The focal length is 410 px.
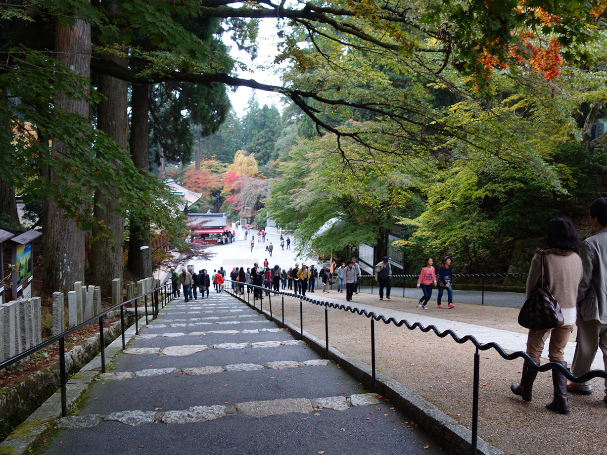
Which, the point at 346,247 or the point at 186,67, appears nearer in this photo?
the point at 186,67

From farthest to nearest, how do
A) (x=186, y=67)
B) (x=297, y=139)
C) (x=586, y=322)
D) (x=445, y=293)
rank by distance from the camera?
(x=297, y=139), (x=445, y=293), (x=186, y=67), (x=586, y=322)

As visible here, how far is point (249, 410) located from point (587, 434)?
2.64m

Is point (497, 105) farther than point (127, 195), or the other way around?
point (497, 105)

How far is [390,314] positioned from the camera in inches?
395

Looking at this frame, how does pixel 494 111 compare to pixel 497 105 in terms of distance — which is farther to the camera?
pixel 497 105

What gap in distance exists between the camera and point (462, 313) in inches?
396

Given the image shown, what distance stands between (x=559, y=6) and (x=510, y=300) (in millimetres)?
9961

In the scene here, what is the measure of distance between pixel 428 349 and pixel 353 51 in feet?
23.0

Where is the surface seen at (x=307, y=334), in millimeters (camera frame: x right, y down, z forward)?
(68, 1870, 7251)

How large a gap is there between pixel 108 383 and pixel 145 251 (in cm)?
1167

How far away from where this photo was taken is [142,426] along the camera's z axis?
3.46 meters

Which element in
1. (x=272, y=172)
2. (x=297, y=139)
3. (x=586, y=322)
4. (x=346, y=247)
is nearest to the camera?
(x=586, y=322)

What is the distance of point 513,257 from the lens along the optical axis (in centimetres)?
1600

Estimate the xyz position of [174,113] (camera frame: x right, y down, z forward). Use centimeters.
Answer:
(-517, -456, 1654)

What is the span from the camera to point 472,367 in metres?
4.85

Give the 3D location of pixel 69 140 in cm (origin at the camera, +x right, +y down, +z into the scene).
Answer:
(-274, -101, 480)

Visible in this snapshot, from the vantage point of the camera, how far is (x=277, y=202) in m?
24.5

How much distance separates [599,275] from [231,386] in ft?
12.1

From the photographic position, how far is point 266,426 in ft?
11.2

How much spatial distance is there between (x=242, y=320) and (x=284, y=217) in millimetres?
13798

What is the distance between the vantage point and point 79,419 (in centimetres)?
363

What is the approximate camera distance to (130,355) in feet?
20.3
